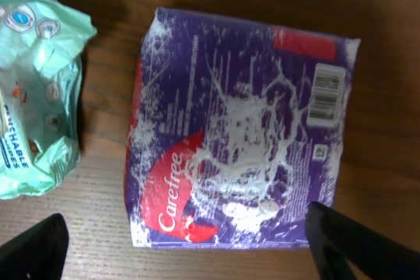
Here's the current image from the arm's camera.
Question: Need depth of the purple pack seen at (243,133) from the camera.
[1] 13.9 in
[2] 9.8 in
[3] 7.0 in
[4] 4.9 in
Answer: 4

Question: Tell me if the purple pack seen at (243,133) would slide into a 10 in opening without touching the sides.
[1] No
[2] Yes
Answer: 2

